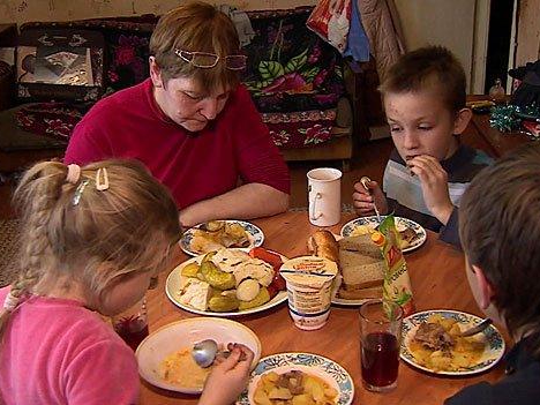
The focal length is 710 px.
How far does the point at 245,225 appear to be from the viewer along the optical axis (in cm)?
174

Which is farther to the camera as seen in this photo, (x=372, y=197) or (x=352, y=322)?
(x=372, y=197)

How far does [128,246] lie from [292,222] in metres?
0.77

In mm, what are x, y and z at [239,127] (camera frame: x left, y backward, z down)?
(84, -1943, -206)

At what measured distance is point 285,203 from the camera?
1.89 metres

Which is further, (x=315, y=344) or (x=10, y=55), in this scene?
(x=10, y=55)

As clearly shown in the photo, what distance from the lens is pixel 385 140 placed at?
4.77 meters

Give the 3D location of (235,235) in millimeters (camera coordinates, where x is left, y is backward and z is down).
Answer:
(81, -1676, 79)

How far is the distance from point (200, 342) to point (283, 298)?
20cm

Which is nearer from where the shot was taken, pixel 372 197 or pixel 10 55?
pixel 372 197

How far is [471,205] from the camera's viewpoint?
970 millimetres

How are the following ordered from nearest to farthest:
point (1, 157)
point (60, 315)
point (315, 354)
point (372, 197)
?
point (60, 315)
point (315, 354)
point (372, 197)
point (1, 157)

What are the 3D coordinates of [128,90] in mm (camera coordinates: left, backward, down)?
(378, -1898, -300)

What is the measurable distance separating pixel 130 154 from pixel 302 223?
503 mm

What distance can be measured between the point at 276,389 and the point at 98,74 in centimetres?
358

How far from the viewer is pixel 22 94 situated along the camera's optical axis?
438cm

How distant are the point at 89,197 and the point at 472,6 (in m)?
4.11

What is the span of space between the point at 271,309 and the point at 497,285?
543 mm

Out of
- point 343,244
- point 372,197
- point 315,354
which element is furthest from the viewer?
point 372,197

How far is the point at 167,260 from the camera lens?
1.17m

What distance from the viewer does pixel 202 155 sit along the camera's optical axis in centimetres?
194

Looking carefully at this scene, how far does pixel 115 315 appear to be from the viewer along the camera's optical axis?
120 cm

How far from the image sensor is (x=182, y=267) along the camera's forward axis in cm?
155
